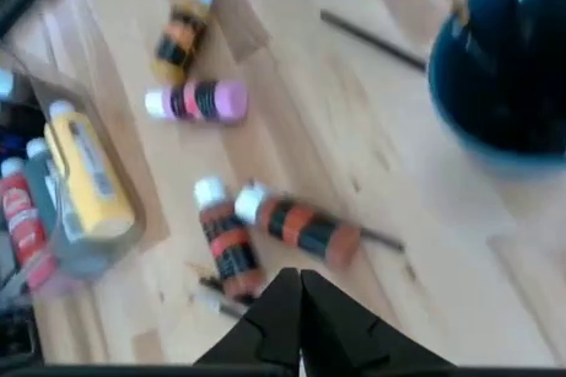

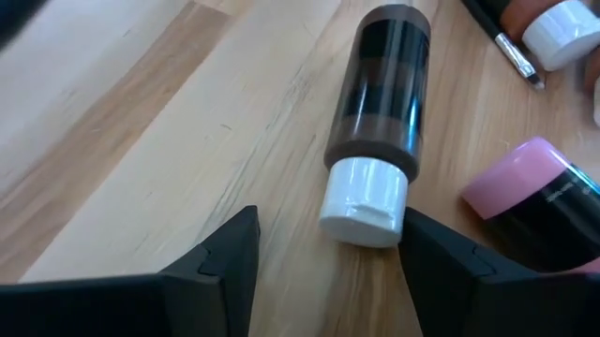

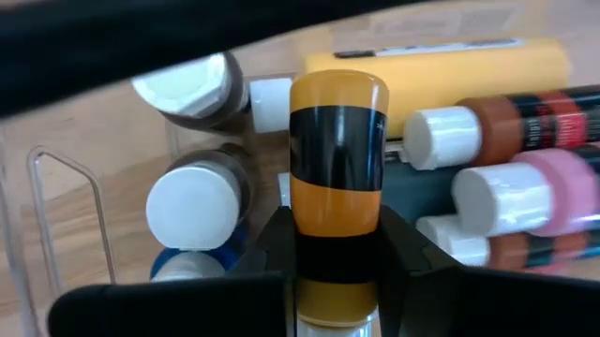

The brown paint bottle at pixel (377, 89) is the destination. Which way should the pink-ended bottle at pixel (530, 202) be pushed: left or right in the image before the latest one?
left
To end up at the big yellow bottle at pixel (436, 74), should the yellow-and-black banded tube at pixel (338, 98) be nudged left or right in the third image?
right
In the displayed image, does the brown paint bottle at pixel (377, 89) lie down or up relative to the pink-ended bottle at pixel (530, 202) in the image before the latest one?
up
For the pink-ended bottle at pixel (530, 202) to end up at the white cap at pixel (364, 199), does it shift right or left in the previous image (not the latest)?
left
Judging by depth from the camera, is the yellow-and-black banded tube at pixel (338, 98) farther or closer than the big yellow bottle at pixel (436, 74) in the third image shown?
closer
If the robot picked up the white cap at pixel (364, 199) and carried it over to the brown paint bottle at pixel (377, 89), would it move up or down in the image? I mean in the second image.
up
